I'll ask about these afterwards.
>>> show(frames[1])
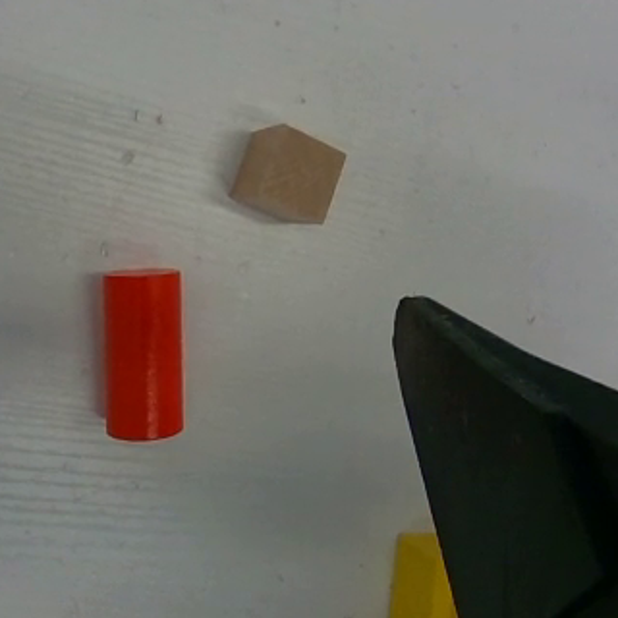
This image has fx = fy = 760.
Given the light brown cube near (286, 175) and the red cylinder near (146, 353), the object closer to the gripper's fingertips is the red cylinder.
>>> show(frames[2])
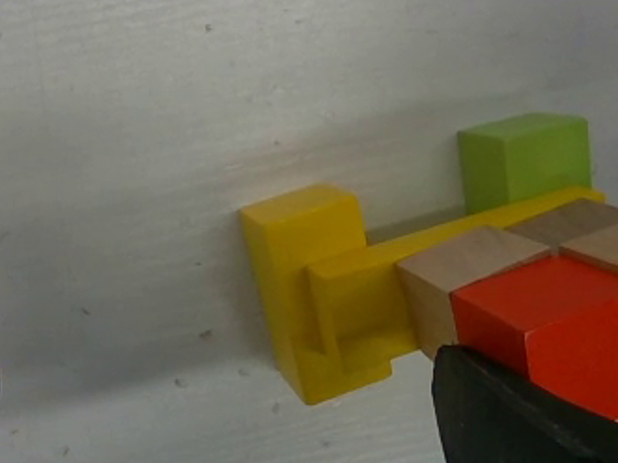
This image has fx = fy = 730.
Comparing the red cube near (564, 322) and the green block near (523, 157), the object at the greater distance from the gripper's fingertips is the green block.
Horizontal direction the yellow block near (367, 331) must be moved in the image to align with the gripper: left.
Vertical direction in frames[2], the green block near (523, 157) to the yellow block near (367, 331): down.
